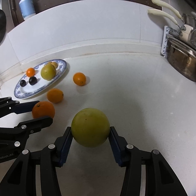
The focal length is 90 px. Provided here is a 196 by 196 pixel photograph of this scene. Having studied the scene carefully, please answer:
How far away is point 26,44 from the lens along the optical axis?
0.884 feet

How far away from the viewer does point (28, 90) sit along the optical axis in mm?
233

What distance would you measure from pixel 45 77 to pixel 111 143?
9.48 inches

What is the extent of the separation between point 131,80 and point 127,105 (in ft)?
0.27

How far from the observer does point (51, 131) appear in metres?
0.15

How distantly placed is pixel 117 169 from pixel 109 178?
0.02 m

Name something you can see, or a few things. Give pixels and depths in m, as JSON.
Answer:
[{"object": "yellow-green round fruit", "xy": [90, 127], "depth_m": 0.089}]

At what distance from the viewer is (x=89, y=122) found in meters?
0.09

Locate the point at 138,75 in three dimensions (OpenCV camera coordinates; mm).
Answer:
(113, -63, 240)

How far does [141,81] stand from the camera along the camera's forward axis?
0.22 meters

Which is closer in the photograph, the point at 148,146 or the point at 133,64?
the point at 148,146

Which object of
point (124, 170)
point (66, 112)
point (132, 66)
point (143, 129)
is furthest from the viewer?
point (132, 66)

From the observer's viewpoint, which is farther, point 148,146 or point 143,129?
point 143,129

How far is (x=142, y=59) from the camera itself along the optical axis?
312 mm

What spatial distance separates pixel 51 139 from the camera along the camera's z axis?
13.5 centimetres

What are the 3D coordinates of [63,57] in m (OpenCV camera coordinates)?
(-0.141, -0.176, 0.348)

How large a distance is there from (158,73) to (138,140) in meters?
0.23

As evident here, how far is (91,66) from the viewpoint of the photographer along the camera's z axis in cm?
28.6
